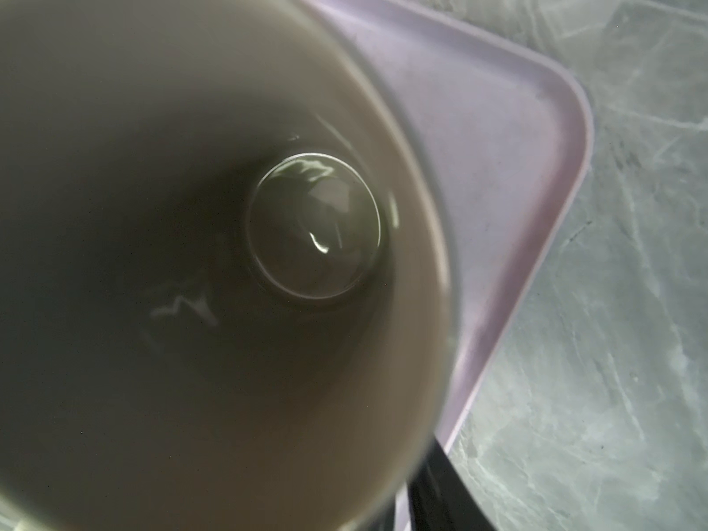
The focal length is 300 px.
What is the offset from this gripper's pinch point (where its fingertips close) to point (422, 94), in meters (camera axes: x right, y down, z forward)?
(0.030, -0.121, 0.037)

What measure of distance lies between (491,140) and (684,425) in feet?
0.57

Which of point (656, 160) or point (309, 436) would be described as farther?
point (656, 160)

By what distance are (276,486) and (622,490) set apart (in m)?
0.21

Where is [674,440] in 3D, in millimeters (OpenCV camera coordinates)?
(172, 87, 161)

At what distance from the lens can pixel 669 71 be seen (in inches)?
5.01

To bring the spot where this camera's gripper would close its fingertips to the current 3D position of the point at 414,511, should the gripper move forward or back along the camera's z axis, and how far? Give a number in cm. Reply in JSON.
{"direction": "back", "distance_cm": 2.8}

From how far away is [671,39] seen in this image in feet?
0.41

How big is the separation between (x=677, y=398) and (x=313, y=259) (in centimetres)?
20.1

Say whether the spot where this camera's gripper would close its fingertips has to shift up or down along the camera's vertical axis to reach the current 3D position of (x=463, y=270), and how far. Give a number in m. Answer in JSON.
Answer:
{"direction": "up", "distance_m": 0.047}

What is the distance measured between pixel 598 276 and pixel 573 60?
3.70 inches

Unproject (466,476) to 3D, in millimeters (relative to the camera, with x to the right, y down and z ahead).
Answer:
(65, 114, 175)

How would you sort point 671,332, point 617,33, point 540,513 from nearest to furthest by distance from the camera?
point 617,33
point 671,332
point 540,513

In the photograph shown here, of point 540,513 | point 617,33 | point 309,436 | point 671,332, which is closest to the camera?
point 309,436

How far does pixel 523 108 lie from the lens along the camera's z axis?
0.429 ft

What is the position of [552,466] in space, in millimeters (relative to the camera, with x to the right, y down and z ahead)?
(112, 106, 169)

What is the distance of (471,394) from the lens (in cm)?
16.1

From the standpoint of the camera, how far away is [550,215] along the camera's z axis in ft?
0.44

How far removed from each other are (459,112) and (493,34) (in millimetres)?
33

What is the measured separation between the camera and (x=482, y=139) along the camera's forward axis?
0.444ft

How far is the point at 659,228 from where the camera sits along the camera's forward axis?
14.0cm

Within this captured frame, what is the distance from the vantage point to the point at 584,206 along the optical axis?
14.1 centimetres

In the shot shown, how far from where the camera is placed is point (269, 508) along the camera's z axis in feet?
0.21

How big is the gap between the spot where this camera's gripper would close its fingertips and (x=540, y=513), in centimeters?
15.9

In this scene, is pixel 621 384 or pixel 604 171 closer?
pixel 604 171

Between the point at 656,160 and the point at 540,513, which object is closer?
the point at 656,160
